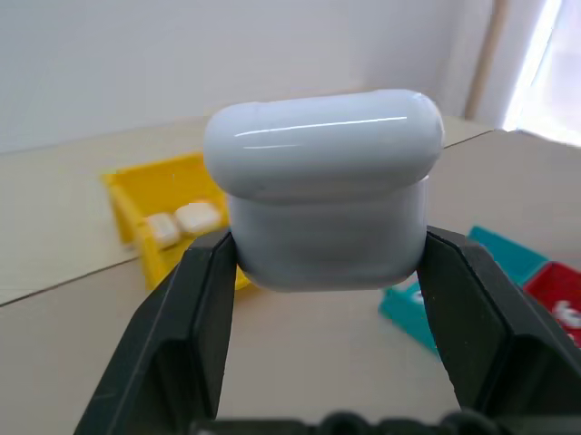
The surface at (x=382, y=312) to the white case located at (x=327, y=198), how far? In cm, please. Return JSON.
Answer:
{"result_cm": 24}
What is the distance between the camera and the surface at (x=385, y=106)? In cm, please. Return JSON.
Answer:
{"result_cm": 7}
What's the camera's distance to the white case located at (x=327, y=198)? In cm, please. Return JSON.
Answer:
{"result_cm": 8}
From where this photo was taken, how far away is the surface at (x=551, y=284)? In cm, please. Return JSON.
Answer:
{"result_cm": 32}
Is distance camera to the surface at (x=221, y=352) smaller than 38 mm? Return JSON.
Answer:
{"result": false}
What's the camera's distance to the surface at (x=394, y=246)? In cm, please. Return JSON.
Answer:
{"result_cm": 8}
